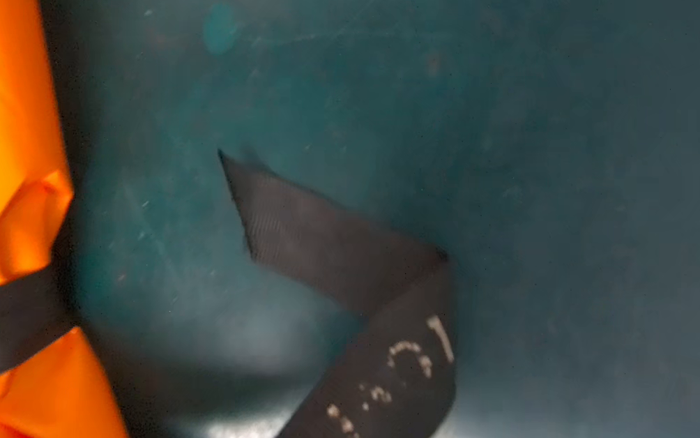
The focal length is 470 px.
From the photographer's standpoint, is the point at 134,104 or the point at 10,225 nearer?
the point at 10,225

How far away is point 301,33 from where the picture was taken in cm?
14.4

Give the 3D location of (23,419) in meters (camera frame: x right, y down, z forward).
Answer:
(-0.092, 0.053, 0.118)

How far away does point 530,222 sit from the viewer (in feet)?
0.453

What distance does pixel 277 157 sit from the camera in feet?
0.475

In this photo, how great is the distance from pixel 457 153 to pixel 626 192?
0.042 metres

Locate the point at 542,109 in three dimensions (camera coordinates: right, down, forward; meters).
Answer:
(0.050, -0.027, 0.138)

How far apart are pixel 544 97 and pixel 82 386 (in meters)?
0.156

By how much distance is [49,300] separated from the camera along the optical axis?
0.136m

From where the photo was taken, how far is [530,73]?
0.452 feet

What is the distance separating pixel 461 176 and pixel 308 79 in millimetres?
52

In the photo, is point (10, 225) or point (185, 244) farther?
point (185, 244)

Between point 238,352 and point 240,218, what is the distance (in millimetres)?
41

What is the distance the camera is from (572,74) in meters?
0.137

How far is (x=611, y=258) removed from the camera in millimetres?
136

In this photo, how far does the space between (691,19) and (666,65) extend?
0.038 feet

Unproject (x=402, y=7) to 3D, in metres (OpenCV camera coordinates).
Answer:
(0.014, -0.057, 0.141)

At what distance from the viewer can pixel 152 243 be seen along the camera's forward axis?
149 millimetres

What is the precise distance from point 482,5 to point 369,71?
34 mm

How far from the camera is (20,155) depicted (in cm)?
12.1
